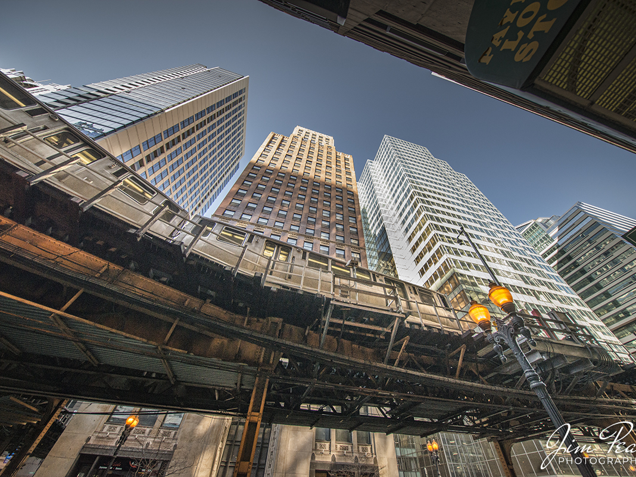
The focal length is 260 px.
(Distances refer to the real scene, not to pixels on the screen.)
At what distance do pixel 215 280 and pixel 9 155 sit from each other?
5814 mm

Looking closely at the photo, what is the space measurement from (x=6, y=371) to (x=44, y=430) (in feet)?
14.6

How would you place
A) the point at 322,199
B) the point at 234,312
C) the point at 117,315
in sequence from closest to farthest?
the point at 117,315 < the point at 234,312 < the point at 322,199

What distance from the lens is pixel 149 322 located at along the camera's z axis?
7939mm

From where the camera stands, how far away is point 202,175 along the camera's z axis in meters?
68.3

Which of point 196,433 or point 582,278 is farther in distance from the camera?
point 582,278

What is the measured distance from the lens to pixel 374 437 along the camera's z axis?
22.1 meters

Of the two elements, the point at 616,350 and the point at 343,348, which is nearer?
the point at 343,348

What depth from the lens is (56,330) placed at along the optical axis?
25.0 feet

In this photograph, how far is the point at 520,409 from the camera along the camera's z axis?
11352mm

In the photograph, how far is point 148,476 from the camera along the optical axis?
17202 millimetres

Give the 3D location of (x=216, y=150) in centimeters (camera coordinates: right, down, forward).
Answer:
(-2724, -2393, 7186)

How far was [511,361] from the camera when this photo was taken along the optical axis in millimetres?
10269

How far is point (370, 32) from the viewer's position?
8.39 metres

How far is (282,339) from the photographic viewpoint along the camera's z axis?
27.1ft

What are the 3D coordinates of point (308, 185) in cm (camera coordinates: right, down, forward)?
(-151, -930, 4567)

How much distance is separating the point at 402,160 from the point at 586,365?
71.6m

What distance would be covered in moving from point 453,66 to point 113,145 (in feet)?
128

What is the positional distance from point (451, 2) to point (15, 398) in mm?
19757

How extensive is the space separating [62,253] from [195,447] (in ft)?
60.5

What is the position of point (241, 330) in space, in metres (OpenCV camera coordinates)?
(-2.16, 2.66, 7.56)

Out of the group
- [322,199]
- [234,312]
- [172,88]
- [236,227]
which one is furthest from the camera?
[172,88]
